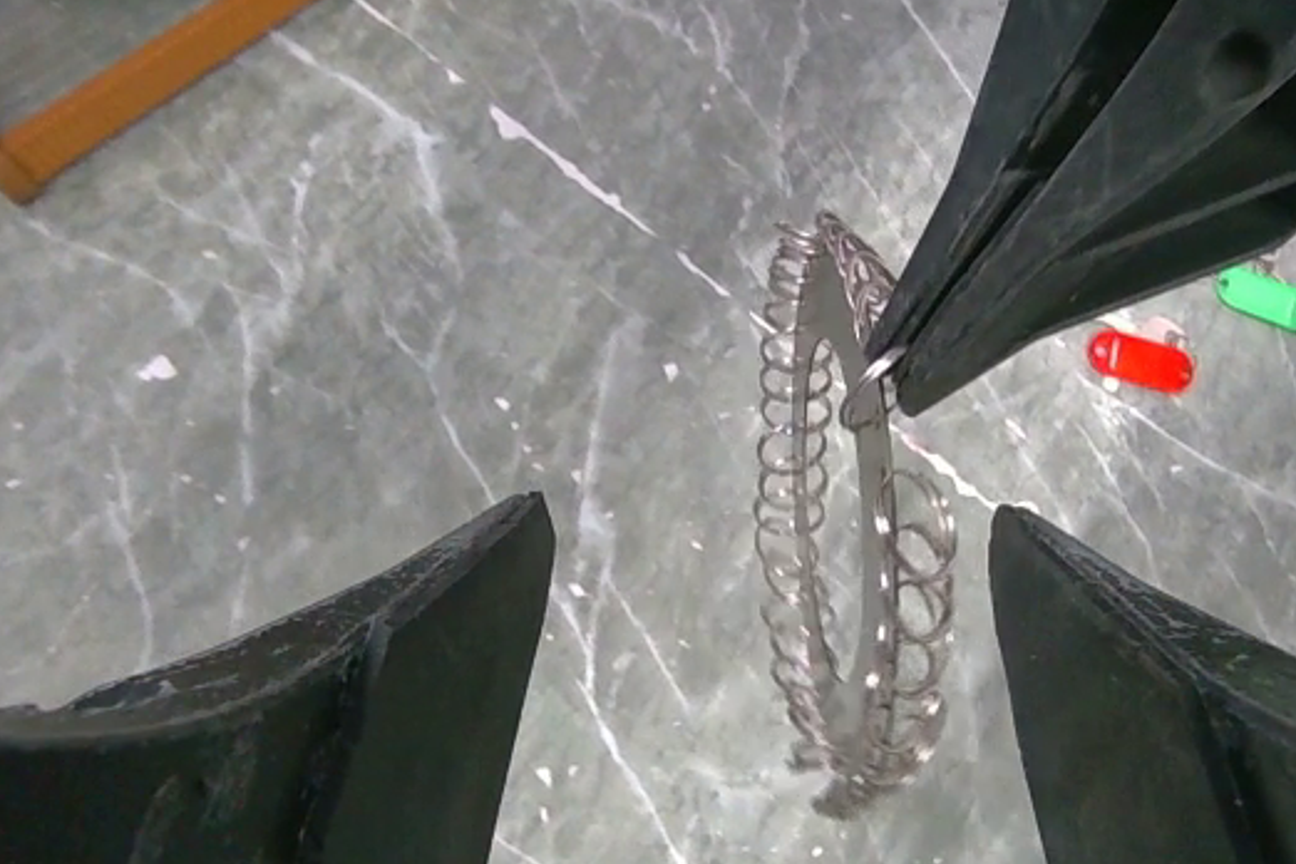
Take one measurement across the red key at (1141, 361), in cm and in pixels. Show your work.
Physical size ≈ 5.0 cm
Edges: (1088, 347), (1193, 375)
Apparent size = √((1193 - 1088)² + (375 - 347)²) = 109 px
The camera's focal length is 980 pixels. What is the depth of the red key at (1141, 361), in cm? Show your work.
Distance from the camera = focal length × physical size / apparent size = 980 × 5.0 / 109 = 45.0 cm
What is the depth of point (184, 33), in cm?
41.0
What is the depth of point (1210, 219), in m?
0.172
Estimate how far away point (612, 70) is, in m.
0.464
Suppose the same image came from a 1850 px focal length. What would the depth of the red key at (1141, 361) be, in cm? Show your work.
Distance from the camera = focal length × physical size / apparent size = 1850 × 5.0 / 109 = 84.9 cm
